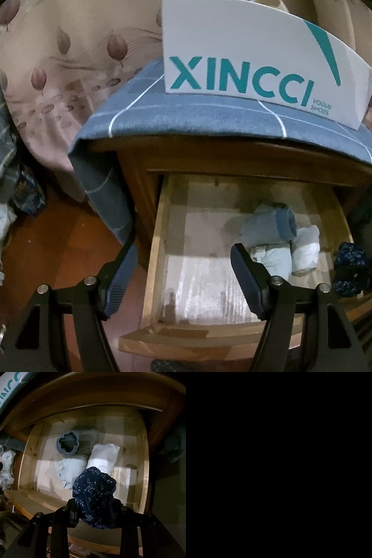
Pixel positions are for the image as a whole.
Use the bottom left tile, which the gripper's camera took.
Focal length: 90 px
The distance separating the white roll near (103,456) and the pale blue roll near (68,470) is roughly 8.8 cm.
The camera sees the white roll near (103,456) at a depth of 18.3 cm.
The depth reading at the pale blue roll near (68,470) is 20.5 cm.
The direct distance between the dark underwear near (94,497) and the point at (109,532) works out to 7.9 cm.
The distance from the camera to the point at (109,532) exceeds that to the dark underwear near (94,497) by 2.3 cm.
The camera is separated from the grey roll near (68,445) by 18.4 cm.
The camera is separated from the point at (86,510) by 7.8 cm.
